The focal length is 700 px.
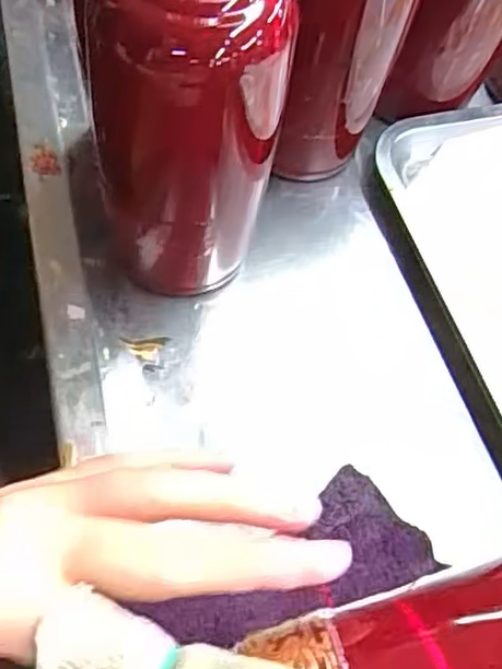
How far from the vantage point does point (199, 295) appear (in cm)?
37.5

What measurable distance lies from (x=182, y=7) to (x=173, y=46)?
14mm

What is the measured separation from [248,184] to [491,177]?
0.21 metres

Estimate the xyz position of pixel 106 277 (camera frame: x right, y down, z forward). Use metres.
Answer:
(-0.079, -0.032, 0.380)

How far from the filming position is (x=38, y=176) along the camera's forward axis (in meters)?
0.40

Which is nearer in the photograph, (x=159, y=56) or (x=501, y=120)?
(x=159, y=56)

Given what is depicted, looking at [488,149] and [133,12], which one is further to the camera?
[488,149]

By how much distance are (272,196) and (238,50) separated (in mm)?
188

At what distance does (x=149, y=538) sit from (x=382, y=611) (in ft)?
0.23

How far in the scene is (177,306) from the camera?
0.37 meters

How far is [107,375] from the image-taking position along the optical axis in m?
0.34

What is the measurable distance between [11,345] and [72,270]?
0.96 m

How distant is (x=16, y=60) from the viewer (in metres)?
0.46

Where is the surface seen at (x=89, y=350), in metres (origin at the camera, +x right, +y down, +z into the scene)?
(-0.081, 0.007, 0.348)

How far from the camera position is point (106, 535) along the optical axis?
21.8cm

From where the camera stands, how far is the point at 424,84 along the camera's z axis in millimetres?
450

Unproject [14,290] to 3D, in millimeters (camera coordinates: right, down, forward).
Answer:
(-436, -83, 1279)

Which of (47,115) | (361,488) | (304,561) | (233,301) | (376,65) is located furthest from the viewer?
(233,301)

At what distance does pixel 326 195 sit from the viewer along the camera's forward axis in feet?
1.46

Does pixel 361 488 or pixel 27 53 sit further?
pixel 27 53

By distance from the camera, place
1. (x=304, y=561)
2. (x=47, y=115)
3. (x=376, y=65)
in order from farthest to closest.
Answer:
(x=47, y=115) → (x=376, y=65) → (x=304, y=561)

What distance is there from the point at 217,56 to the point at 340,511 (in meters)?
0.20

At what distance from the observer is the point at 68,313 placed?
1.174 ft
